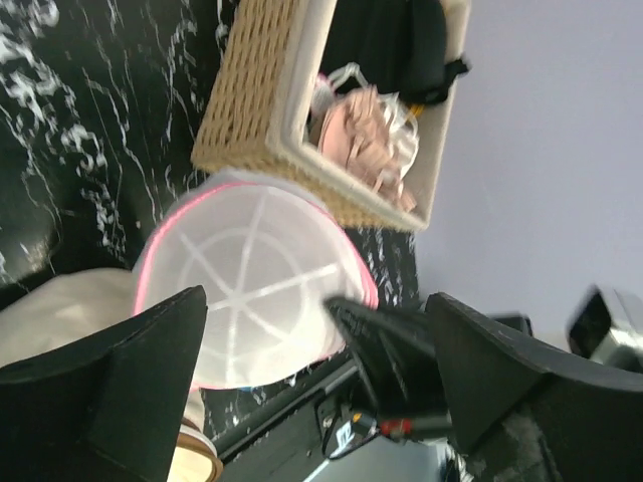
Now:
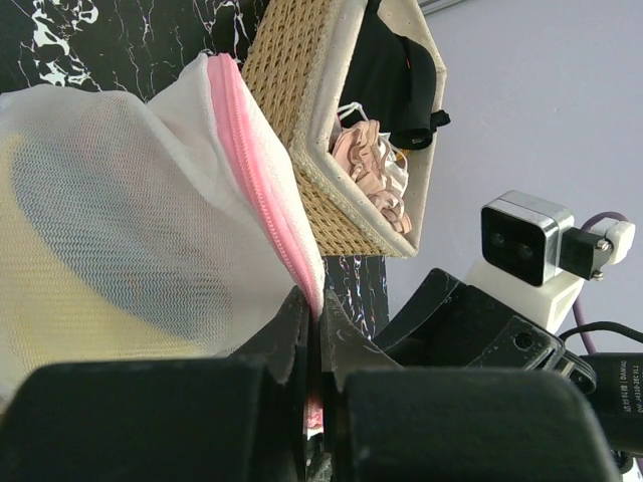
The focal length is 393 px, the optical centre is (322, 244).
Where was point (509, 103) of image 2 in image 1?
[552, 33]
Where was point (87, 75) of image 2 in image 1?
[58, 82]
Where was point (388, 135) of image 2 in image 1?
[396, 93]
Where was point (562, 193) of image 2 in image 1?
[612, 139]
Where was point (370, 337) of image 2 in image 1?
[395, 300]
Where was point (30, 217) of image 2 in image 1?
out of view
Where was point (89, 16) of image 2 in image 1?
[50, 18]
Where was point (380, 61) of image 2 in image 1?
[375, 16]
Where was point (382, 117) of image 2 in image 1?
[384, 77]
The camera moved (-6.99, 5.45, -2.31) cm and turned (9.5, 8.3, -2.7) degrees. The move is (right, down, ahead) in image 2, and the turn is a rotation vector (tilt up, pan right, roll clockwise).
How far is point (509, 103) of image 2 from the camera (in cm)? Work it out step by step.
Match in image 1: (552, 33)
Lens distortion: small
Without the rotation = (552, 33) rotated by (-9.5, -8.3, 2.7) degrees = (476, 130)
Parallax in x = 476 − 509 = -33 px
Pixels from centre = 476 − 322 = 154 px
Depth = (focal length × move right − pixels from centre × move ahead) / parallax = (393 × (-6.99) − 154 × (-2.31)) / (-33) = (-2747.07 − (-355.74)) / (-33) = -2391.33 / (-33) = 72.5 cm
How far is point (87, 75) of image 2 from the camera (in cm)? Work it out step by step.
Match in image 1: (58, 82)
Lens distortion: small
Without the rotation = (58, 82) rotated by (-9.5, -8.3, 2.7) degrees = (-7, 126)
Parallax in x = -7 − 87 = -94 px
Pixels from centre = -7 − 322 = -329 px
Depth = (focal length × move right − pixels from centre × move ahead) / parallax = (393 × (-6.99) − (-329) × (-2.31)) / (-94) = (-2747.07 − 759.99) / (-94) = -3507.06 / (-94) = 37.3 cm
